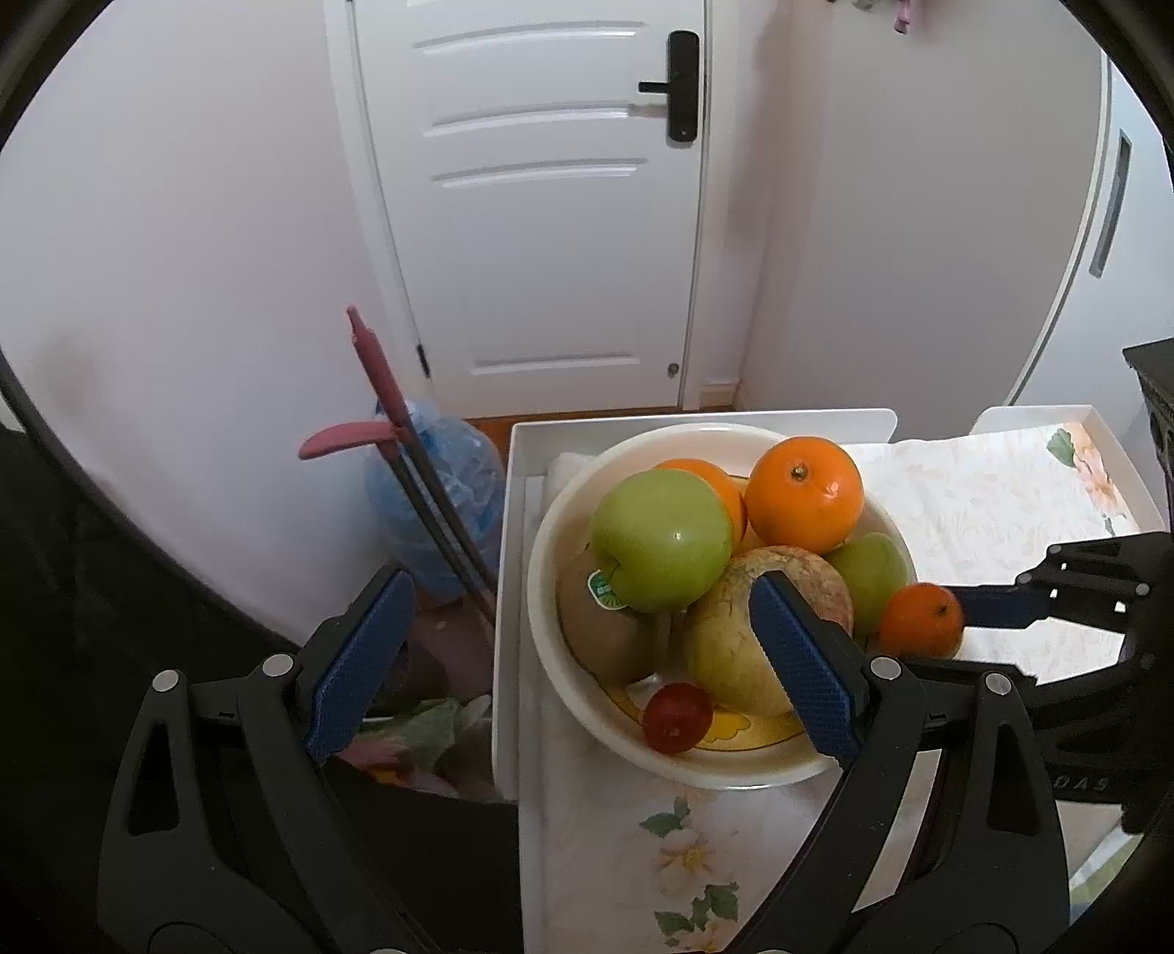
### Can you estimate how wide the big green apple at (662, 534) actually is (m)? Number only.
0.051

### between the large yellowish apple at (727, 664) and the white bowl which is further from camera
white bowl

